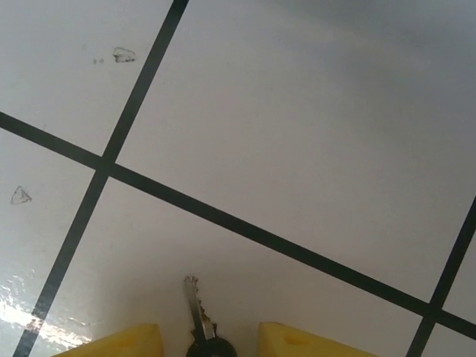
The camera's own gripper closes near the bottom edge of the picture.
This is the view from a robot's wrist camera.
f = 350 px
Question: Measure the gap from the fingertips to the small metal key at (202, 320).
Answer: 6 mm.

